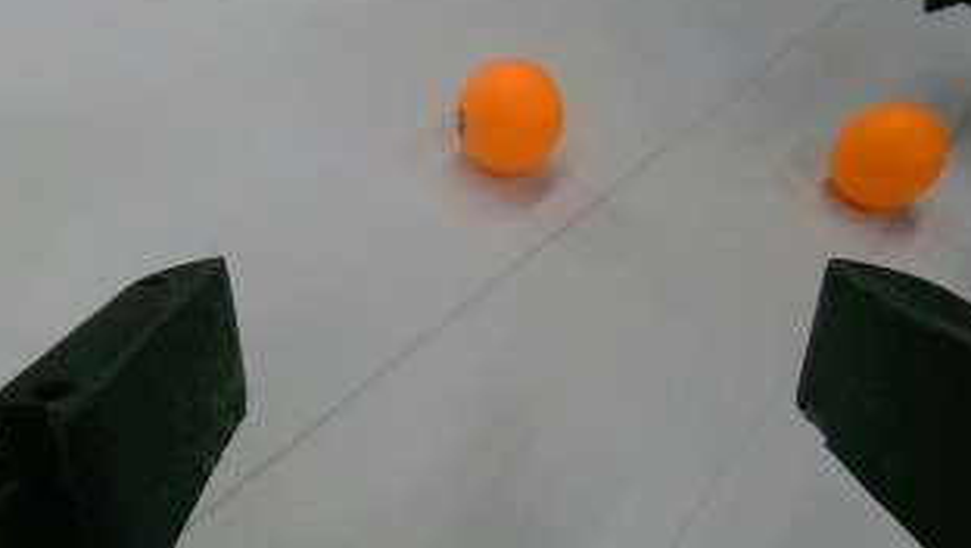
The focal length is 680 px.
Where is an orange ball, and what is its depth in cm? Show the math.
Pixel: (508, 107)
Edges: (510, 60), (510, 172)
Span in pixels = 172 − 60 = 112 px
True span ≈ 3.9 cm
Depth = focal length × true span ÷ span in pixels = 680 × 3.9 ÷ 112 = 23.7 cm
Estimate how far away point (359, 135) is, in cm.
26.5
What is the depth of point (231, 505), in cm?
16.7
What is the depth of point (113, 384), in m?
0.070
